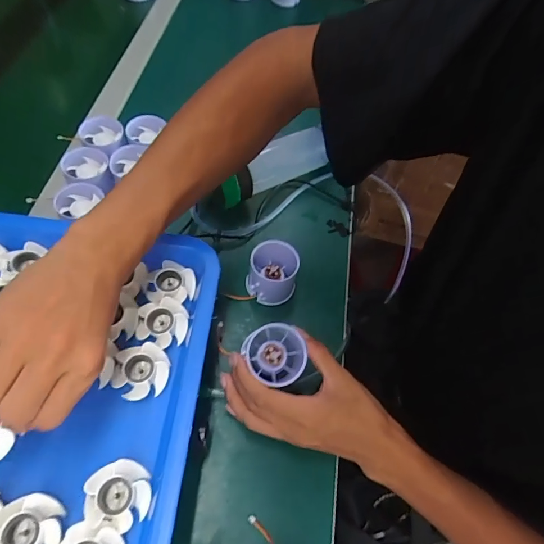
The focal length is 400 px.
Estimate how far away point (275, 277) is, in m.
0.411
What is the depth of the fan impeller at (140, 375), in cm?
32.0
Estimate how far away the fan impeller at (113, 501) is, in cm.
27.6
